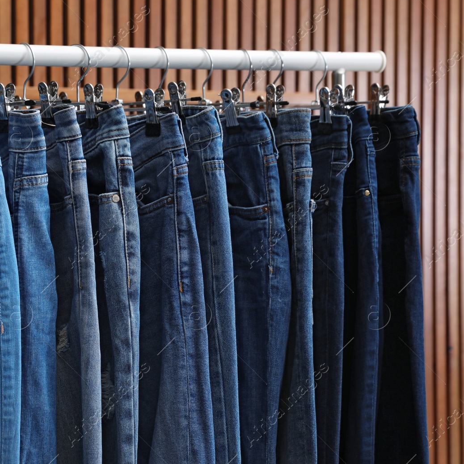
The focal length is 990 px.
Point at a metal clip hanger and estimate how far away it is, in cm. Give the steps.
Location: (90, 108)
Opposite edges: (88, 83), (92, 128)
Span in pixels = √((92 − 88)² + (128 − 83)²) = 45 px
Physical span ≈ 4.8 cm
Depth = focal length × physical span / span in pixels = 990 × 4.8 / 45 = 105.6 cm
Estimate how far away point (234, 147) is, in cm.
108.2
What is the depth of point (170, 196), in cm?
102.6
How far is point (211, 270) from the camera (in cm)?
104.7
